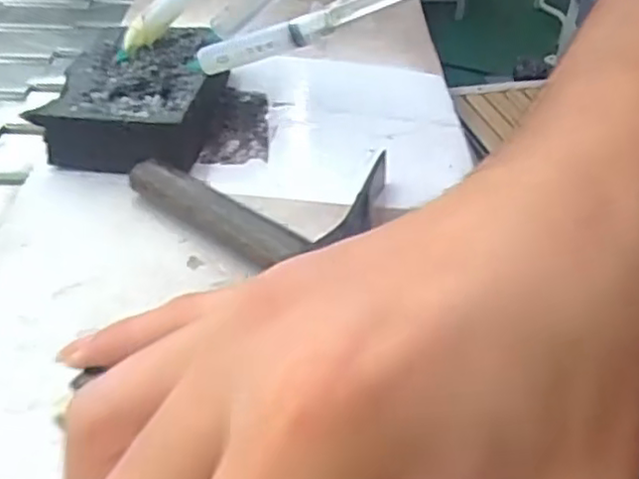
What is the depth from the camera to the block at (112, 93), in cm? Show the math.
Opposite edges: (22, 114), (213, 113)
Real span across the line of sight: about 11.3 cm
Apparent span = sqrt((213 - 22)^2 + (114 - 113)^2) = 191 px
Focal length: about 690 px
Depth = focal length * real span / apparent span = 690 * 11.3 / 191 = 40.8 cm
